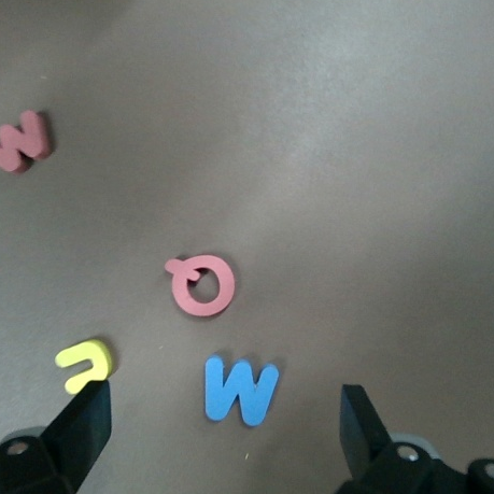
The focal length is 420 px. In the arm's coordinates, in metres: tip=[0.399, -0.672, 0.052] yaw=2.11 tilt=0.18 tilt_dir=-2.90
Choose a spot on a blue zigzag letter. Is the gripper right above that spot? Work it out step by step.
Blue zigzag letter: pixel (221, 395)
Going straight down, the gripper lands at: (227, 378)
Gap right in the image ~ -0.003 m
Gap up in the image ~ -0.010 m
Image right, in the arm's axes = (cos(yaw), sin(yaw)) = (cos(2.11), sin(2.11)) = (-0.513, 0.858)
Image up, in the arm's axes = (-sin(yaw), cos(yaw)) = (-0.858, -0.513)
Move = gap right * image right + gap up * image up = -0.003 * (-0.513, 0.858) + (-0.010) * (-0.858, -0.513) = (0.010, 0.003) m
Target = tip + move = (0.399, -0.672) + (0.010, 0.003) = (0.409, -0.669) m
Length of the move = sqrt(0.010**2 + 0.003**2) = 0.010 m
Lined up (within 0.02 m)? 0.010 < 0.02, so yes
